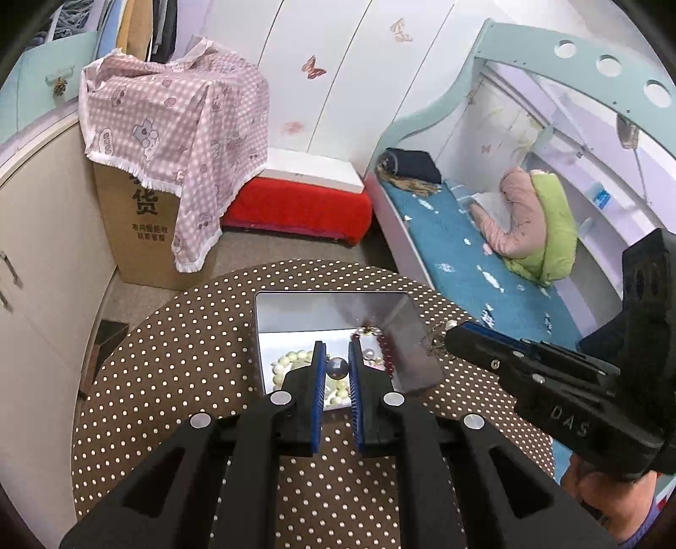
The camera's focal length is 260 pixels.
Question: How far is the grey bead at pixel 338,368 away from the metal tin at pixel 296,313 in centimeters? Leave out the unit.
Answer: 11.4

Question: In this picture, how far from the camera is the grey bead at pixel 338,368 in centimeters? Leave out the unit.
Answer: 12.0

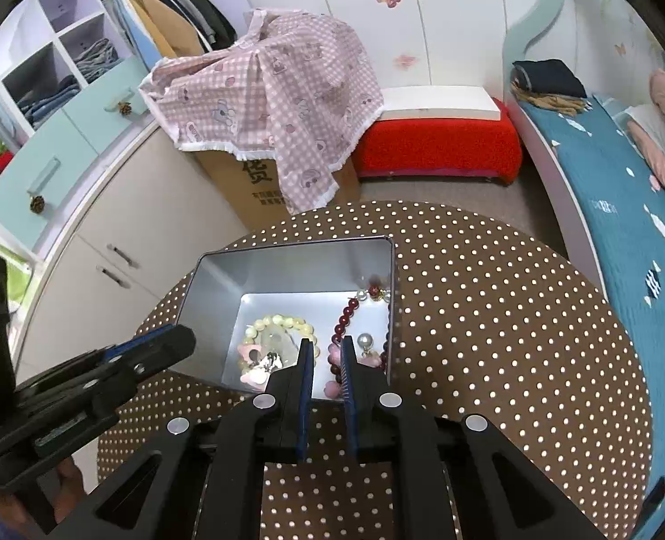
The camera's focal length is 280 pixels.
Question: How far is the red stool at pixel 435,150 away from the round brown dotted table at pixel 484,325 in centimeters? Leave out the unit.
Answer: 111.4

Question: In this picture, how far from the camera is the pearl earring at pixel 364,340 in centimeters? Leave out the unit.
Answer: 19.6

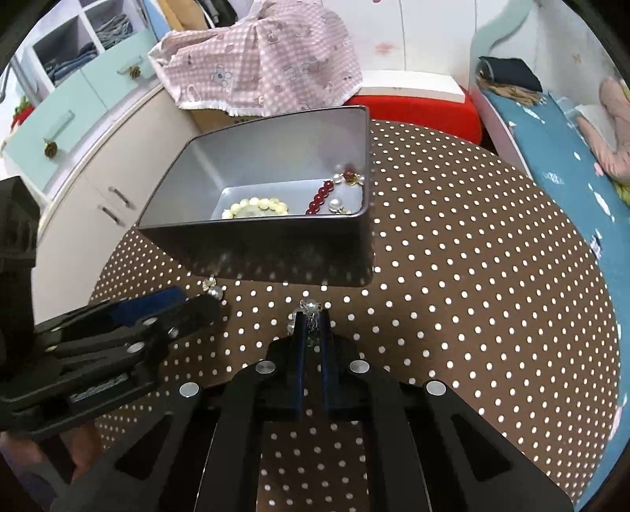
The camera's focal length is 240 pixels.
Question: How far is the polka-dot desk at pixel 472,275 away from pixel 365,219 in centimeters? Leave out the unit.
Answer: 9.5

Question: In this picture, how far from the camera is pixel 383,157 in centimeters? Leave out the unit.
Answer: 19.8

